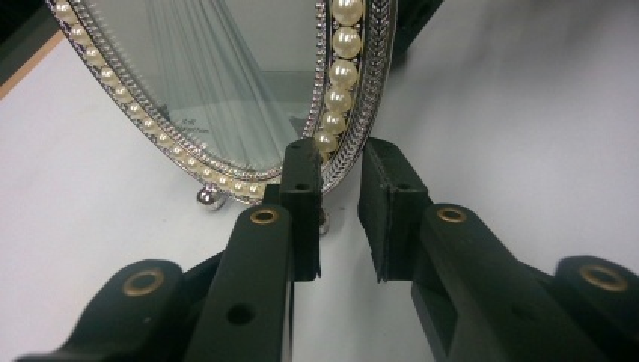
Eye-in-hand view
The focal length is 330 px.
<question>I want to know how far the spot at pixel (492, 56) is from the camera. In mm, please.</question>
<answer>~160 millimeters</answer>
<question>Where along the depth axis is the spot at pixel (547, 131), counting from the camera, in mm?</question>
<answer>~131 millimeters</answer>
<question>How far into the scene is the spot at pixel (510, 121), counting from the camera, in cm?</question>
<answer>~13.8 centimeters</answer>
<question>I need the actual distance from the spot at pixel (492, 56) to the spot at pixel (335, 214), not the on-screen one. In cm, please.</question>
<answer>~11.0 centimeters</answer>
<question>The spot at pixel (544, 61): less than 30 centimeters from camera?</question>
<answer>yes</answer>
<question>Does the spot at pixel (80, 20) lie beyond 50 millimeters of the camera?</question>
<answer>yes</answer>
